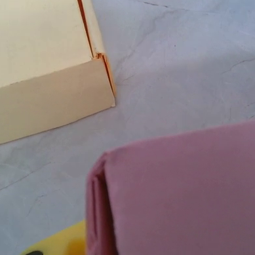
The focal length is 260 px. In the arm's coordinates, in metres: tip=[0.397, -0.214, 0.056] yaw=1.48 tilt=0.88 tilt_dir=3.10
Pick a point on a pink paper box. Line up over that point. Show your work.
Pink paper box: pixel (233, 204)
Spot straight below the gripper: (133, 223)
Offset right in the image ≈ 0.023 m
Offset up in the image ≈ 0.000 m
Image right, in the arm's axes = (cos(yaw), sin(yaw)) = (cos(1.48), sin(1.48)) = (0.091, 0.996)
Image up, in the arm's axes = (-sin(yaw), cos(yaw)) = (-0.996, 0.091)
Move = offset right * image right + offset up * image up = 0.023 * (0.091, 0.996) + 0.000 * (-0.996, 0.091) = (0.002, 0.023) m
Target = tip + move = (0.397, -0.214) + (0.002, 0.023) = (0.399, -0.191) m
Length of the move = sqrt(0.002^2 + 0.023^2) = 0.023 m
Lined up to begin with (within 0.02 m)? 0.023 >= 0.02, so no
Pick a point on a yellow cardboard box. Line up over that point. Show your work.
Yellow cardboard box: pixel (4, 40)
Spot straight below the gripper: (133, 223)
Offset right in the image ≈ -0.063 m
Offset up in the image ≈ 0.085 m
Image right, in the arm's axes = (cos(yaw), sin(yaw)) = (cos(1.48), sin(1.48)) = (0.091, 0.996)
Image up, in the arm's axes = (-sin(yaw), cos(yaw)) = (-0.996, 0.091)
Move = offset right * image right + offset up * image up = -0.063 * (0.091, 0.996) + 0.085 * (-0.996, 0.091) = (-0.090, -0.055) m
Target = tip + move = (0.397, -0.214) + (-0.090, -0.055) = (0.307, -0.269) m
Length of the move = sqrt((-0.090)^2 + (-0.055)^2) = 0.105 m
Lined up to begin with (within 0.02 m)? 0.105 >= 0.02, so no
